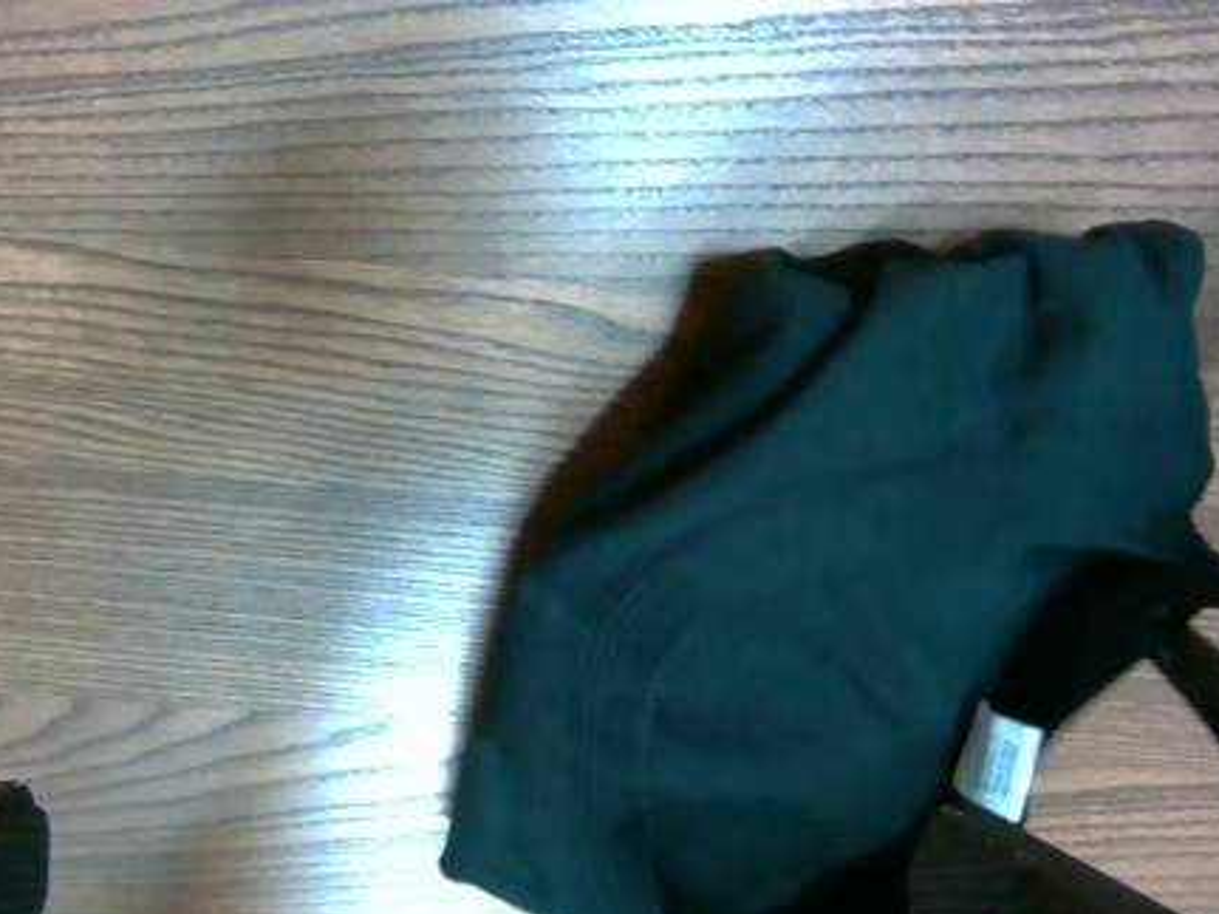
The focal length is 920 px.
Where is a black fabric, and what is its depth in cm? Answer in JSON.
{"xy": [889, 539], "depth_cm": 29.1}
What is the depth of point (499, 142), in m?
0.266
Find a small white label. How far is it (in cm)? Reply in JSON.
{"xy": [996, 773], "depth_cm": 31.5}
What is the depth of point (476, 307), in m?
0.284
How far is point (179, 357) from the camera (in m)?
0.289
